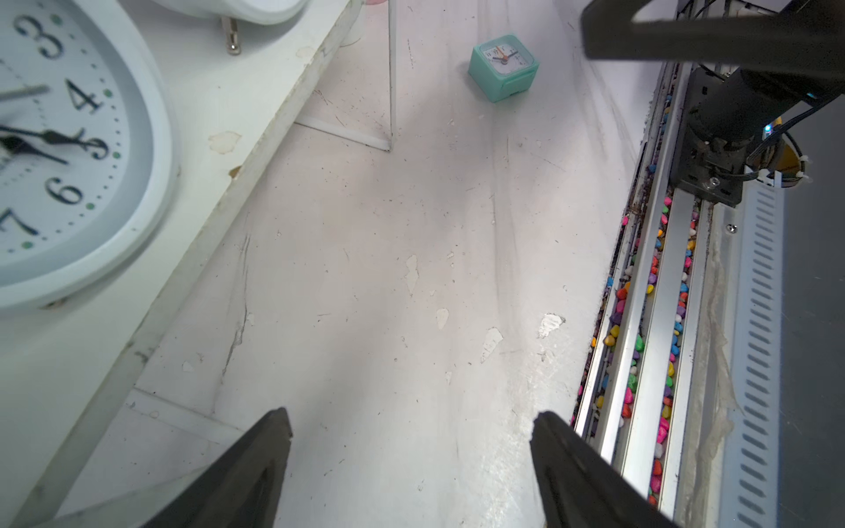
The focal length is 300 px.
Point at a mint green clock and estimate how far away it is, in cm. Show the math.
Position in the image: (503, 64)
Endpoints: (492, 40), (513, 93)
Size in the image = sqrt((513 - 492)^2 + (93 - 40)^2) = 57 px
True size ≈ 6.7 cm
Depth = focal length * true size / size in the image = 300 * 6.7 / 57 = 35.3 cm
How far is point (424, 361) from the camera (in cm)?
24.9
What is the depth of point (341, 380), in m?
0.24
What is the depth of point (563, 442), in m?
0.08
